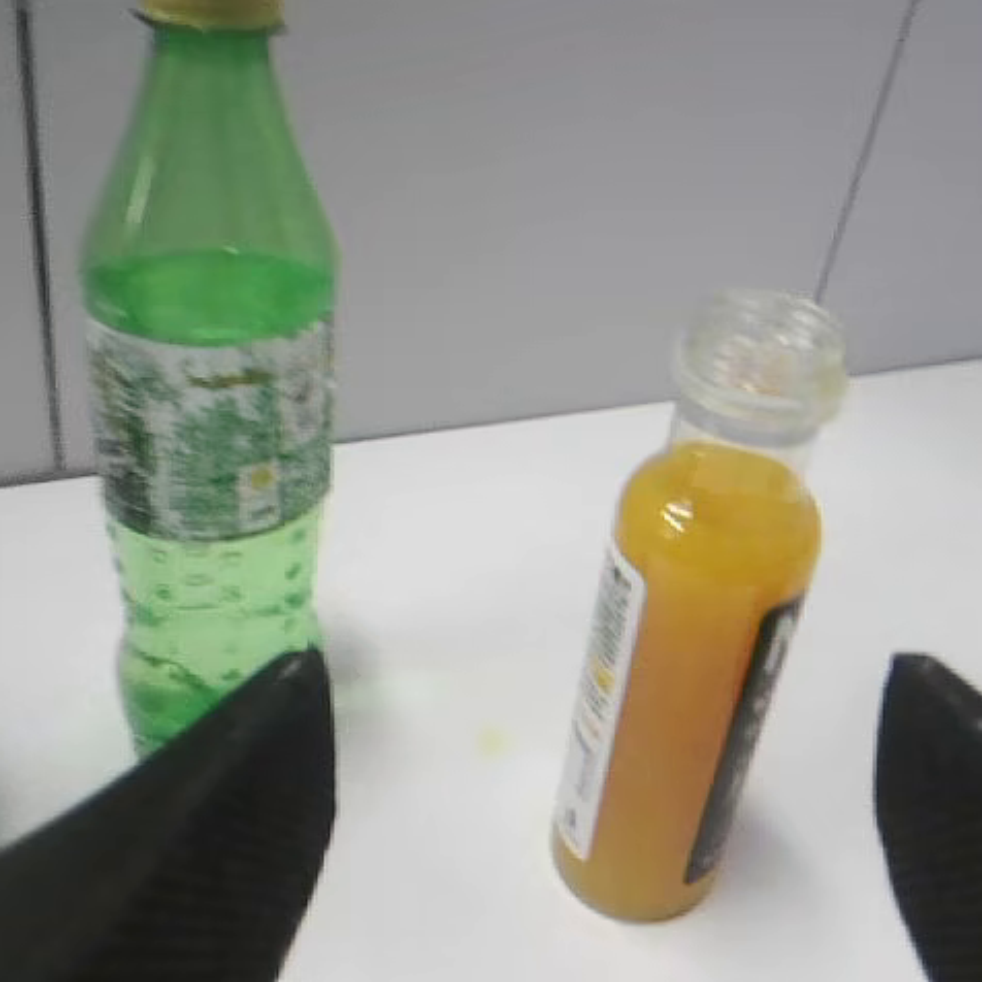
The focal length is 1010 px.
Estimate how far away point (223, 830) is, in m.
0.09
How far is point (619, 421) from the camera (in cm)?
56.1
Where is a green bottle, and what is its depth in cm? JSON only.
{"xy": [213, 405], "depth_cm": 25.6}
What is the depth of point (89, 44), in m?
0.38
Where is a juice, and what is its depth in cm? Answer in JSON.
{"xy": [690, 694], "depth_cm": 25.0}
